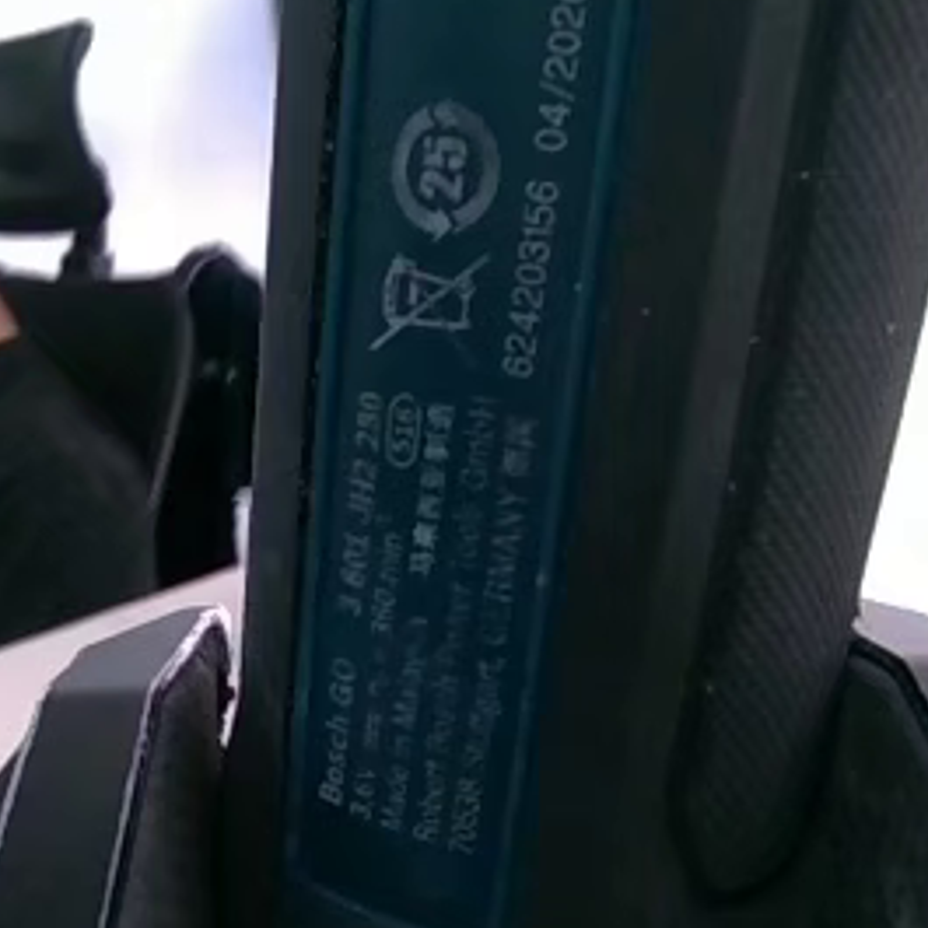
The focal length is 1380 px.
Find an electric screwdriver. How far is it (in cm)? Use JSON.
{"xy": [632, 50], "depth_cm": 5.9}
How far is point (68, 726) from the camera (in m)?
0.075
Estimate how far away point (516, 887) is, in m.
0.072
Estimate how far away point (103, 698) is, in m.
0.078
